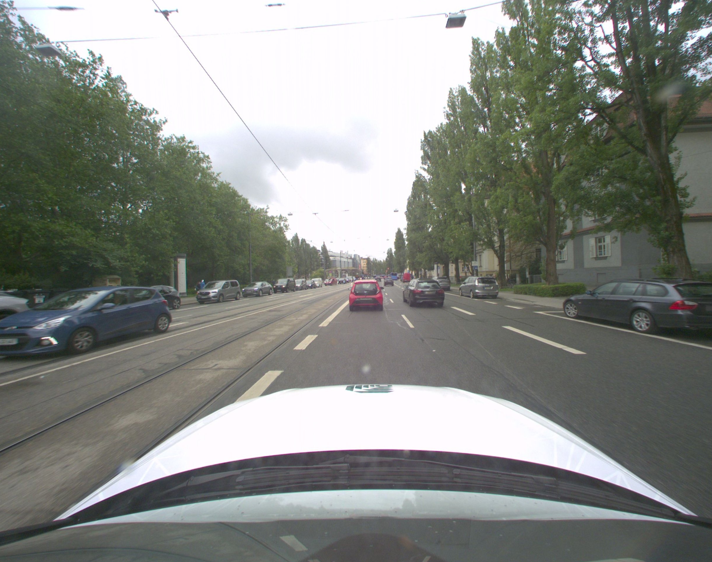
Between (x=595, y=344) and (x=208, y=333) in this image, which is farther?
(x=208, y=333)

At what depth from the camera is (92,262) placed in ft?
65.9

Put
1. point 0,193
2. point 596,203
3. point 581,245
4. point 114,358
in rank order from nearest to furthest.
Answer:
point 114,358 < point 596,203 < point 0,193 < point 581,245

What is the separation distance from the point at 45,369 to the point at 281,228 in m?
71.2

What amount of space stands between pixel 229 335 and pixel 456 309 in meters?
9.75

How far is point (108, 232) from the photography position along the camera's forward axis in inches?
931

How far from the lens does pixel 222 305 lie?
66.8 ft

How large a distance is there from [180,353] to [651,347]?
9.93 metres

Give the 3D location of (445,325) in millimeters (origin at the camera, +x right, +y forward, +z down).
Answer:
(2843, 8930, 1392)

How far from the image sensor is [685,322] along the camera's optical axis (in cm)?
646

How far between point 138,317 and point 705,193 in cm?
3406

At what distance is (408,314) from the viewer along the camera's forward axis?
1157 centimetres

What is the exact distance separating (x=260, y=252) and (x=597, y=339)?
5713cm

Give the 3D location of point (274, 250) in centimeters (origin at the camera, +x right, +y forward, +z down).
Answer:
(-1945, 6846, -719)

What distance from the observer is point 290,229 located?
7437cm

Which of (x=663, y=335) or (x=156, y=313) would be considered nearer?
(x=663, y=335)

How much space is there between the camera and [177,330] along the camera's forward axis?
30.4 ft

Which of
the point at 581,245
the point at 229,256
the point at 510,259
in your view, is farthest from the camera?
the point at 229,256

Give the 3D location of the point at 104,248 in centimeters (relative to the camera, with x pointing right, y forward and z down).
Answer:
(-1895, 2212, -243)

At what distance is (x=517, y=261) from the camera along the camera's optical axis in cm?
4246

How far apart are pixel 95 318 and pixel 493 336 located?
31.8 feet

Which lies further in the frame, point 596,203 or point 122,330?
point 596,203

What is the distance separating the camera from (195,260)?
42.9 metres
